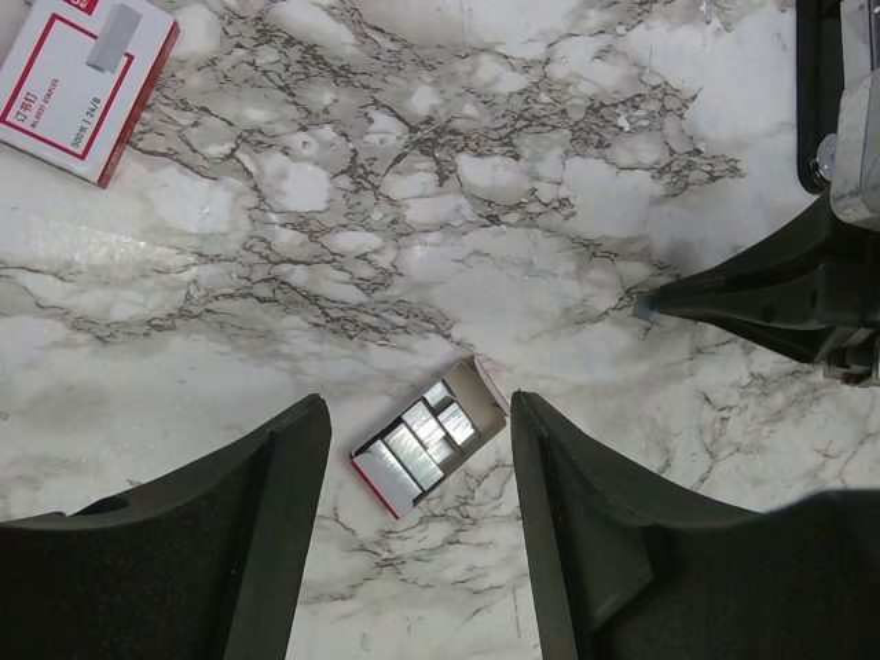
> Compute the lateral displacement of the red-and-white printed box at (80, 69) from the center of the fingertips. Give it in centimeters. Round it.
left: 12 cm
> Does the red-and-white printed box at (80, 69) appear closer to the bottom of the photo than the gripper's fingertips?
no
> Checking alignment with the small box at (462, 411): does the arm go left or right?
right
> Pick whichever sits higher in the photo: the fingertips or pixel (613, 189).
pixel (613, 189)
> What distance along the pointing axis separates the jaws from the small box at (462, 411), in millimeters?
57 mm
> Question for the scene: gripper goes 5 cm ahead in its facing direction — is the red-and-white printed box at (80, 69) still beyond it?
yes
